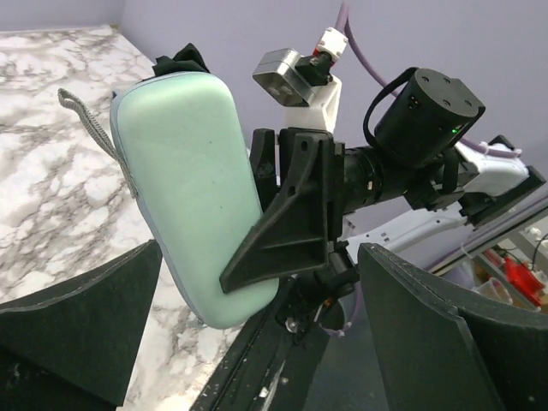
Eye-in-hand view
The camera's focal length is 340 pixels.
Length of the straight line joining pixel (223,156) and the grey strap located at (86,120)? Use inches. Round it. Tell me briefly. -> The Euclidean distance from pixel (223,156) to the grey strap located at (86,120) measures 3 in.
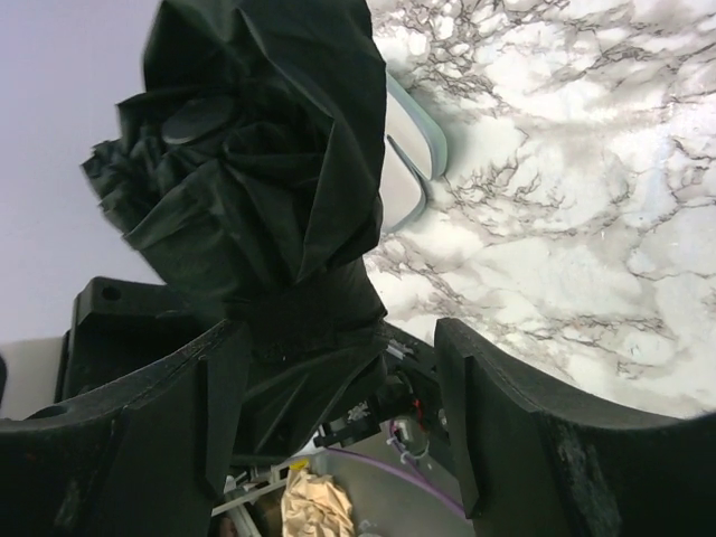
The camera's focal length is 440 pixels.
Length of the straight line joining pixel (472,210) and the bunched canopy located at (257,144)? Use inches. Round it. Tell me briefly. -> The Euclidean distance from pixel (472,210) to the bunched canopy located at (257,144) measures 15 in.
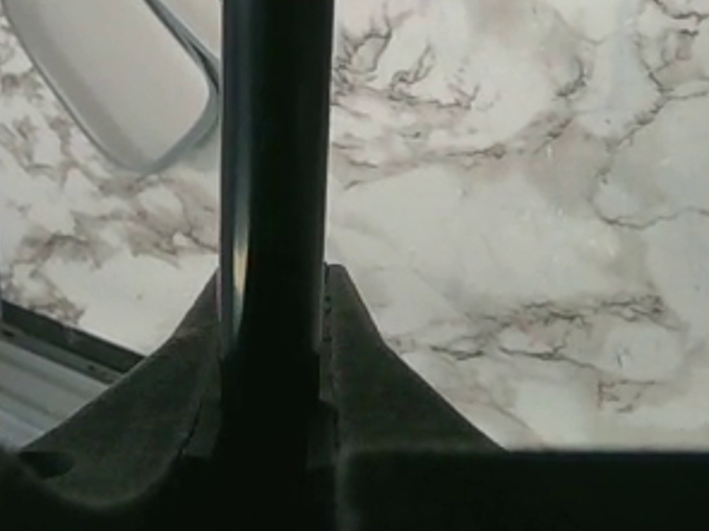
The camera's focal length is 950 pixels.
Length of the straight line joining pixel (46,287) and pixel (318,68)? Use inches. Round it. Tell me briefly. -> The Euclidean distance from pixel (46,287) to pixel (318,68) measures 26 in.
